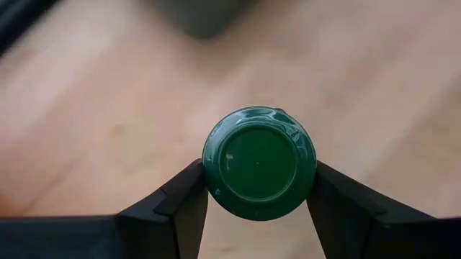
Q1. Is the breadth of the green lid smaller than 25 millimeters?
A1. no

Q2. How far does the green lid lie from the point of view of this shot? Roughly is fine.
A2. about 85 millimeters

